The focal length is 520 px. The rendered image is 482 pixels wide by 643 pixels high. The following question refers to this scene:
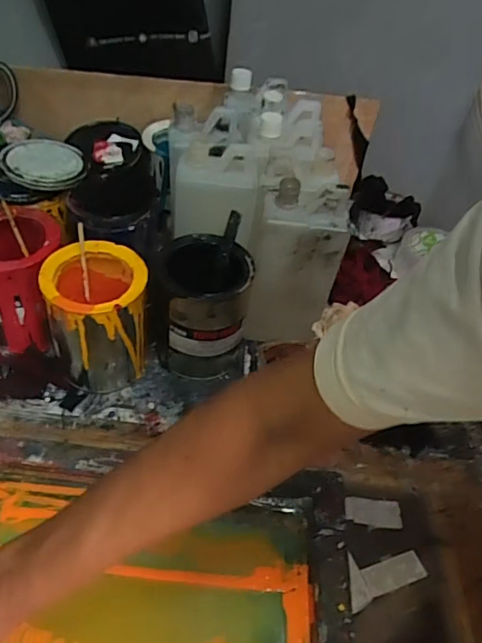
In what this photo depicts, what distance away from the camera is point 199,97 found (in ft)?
2.499

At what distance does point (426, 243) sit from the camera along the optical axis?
0.840 metres

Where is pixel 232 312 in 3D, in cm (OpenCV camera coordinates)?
(-1.0, -0.9, 56.4)

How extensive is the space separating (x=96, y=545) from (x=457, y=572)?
0.368m

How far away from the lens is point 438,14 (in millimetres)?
711

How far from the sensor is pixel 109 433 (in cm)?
56.8

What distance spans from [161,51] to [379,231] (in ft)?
1.458

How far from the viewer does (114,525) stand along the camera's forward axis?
0.347 meters

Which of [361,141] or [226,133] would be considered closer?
[226,133]

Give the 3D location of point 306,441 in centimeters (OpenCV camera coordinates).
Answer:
(4.4, 8.1, 34.8)

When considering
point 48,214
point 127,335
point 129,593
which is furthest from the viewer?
point 48,214

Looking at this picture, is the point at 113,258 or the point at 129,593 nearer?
the point at 129,593

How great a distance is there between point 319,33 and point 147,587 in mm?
806

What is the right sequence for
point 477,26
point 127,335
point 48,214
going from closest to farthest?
1. point 127,335
2. point 48,214
3. point 477,26

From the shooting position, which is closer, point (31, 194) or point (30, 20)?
point (31, 194)

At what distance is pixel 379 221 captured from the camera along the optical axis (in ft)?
2.764

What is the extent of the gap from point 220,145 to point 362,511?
1.491 ft

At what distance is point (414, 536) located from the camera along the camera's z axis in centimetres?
53.7

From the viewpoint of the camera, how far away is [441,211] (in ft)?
3.258

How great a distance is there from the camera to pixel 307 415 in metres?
0.338

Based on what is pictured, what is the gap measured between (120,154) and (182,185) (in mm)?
143

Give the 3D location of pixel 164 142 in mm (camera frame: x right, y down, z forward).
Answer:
(-114, -264, 781)

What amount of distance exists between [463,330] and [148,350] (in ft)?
1.475
